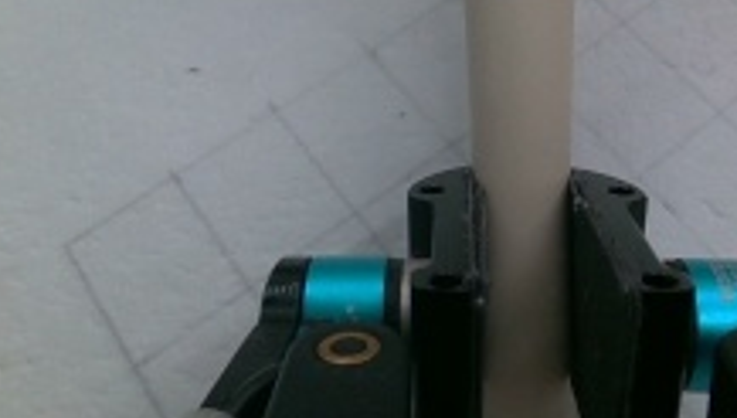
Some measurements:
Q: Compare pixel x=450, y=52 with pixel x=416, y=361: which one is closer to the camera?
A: Pixel x=416, y=361
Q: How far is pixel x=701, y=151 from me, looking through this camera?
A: Approximately 0.116 m
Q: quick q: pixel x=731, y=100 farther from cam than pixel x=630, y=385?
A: Yep
